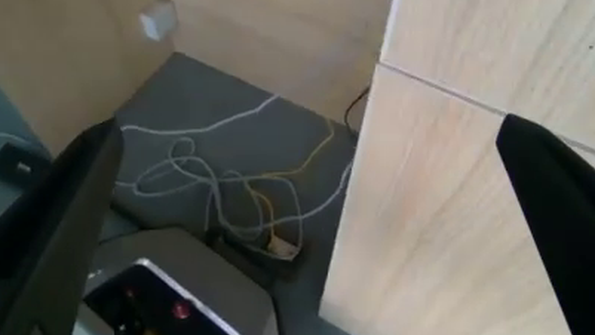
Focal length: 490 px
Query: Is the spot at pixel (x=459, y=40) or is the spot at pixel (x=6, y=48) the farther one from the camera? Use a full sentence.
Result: Of the spot at pixel (x=459, y=40) and the spot at pixel (x=6, y=48), the camera is farther from the spot at pixel (x=6, y=48).
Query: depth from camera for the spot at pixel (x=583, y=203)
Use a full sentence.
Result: From the viewpoint of this photo, the spot at pixel (x=583, y=203) is 0.094 m away.
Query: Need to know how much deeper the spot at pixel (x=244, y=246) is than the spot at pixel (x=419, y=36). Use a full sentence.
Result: The extra depth of the spot at pixel (x=244, y=246) over the spot at pixel (x=419, y=36) is 0.798 m.
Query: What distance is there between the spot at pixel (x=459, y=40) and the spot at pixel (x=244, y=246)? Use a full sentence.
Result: From the spot at pixel (x=459, y=40) to the spot at pixel (x=244, y=246) it is 0.883 m.
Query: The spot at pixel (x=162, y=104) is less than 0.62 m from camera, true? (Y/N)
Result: N
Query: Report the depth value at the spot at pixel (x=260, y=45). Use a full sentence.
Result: The distance from the camera to the spot at pixel (x=260, y=45) is 1.187 m.
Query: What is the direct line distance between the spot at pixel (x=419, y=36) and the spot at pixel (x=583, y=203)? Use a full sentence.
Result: Going straight from the spot at pixel (x=419, y=36) to the spot at pixel (x=583, y=203) covers 0.250 m.
